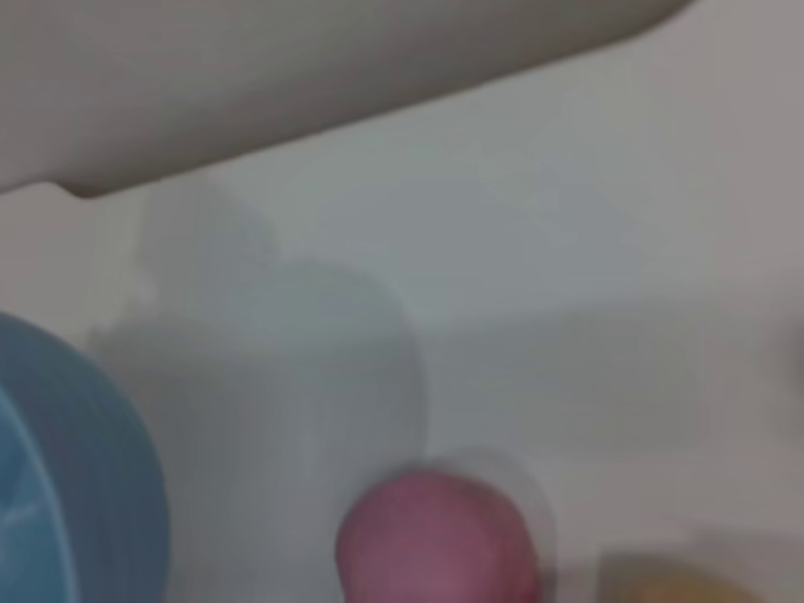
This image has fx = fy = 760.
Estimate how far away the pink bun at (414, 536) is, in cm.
23.1
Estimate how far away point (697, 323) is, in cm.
24.4
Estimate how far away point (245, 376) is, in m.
0.330
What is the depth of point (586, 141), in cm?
28.8
